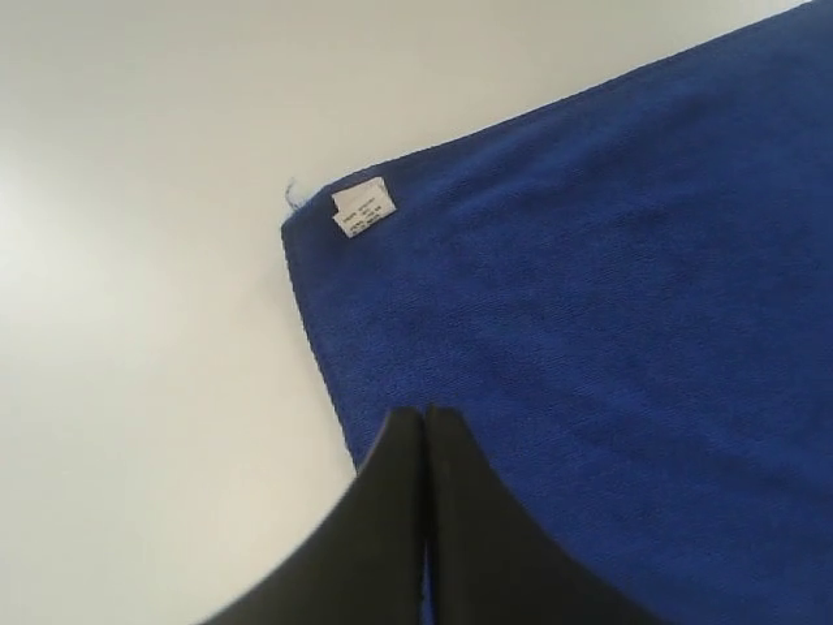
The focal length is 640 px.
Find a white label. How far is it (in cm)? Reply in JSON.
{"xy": [366, 202], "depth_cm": 29.8}
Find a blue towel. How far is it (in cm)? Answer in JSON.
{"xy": [596, 274], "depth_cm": 27.7}
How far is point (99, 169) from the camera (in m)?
0.322
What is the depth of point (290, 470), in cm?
26.0
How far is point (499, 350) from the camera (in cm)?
26.5
